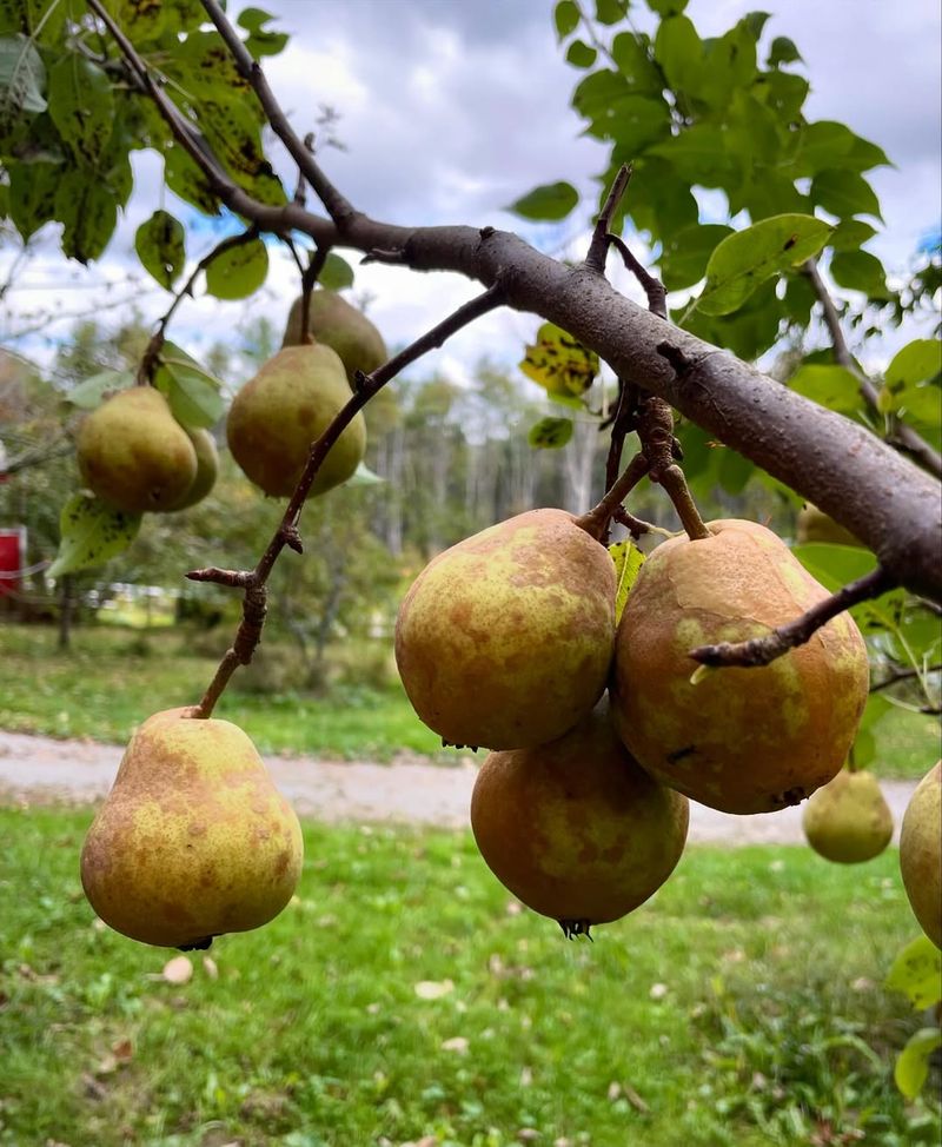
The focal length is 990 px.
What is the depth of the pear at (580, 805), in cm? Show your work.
Opposite edges: (491, 753), (624, 917)
True size: about 6.1 cm
Size in pixels = sqrt((624 - 491)^2 + (917 - 753)^2) = 211 px
Distance = focal length * true size / size in pixels = 990 * 6.1 / 211 = 28.6 cm
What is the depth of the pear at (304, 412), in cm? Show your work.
Opposite edges: (310, 343), (310, 497)
True size: about 8.0 cm
Size in pixels = 497 - 343 = 154 px
Distance = focal length * true size / size in pixels = 990 * 8.0 / 154 = 51.4 cm
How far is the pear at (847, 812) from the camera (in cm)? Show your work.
Opposite edges: (847, 770), (847, 864)
True size: about 8.5 cm
Size in pixels = 864 - 770 = 94 px
Distance = focal length * true size / size in pixels = 990 * 8.5 / 94 = 89.5 cm
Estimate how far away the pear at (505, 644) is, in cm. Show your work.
Opposite edges: (517, 515), (517, 750)
True size: about 6.2 cm
Size in pixels = 750 - 515 = 235 px
Distance = focal length * true size / size in pixels = 990 * 6.2 / 235 = 26.1 cm
